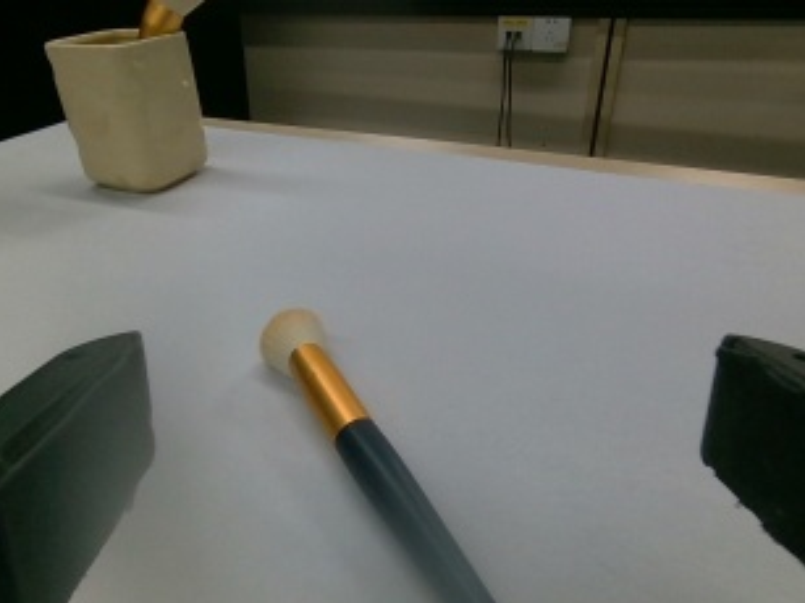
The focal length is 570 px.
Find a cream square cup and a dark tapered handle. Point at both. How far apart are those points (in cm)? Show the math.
Cream square cup: at (127, 85), depth: about 39.7 cm
Dark tapered handle: at (368, 454), depth: about 18.7 cm
Gap across the image: about 26.8 cm
Depth gap = 39.7 - 18.7 = 21.0 cm
Straight-line distance = sqrt(gap across the image^2 + depth gap^2) = sqrt(26.8^2 + 21.0^2) = 34.0 cm
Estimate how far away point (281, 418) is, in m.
0.22
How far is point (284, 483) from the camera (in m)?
0.20
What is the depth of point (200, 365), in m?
0.26
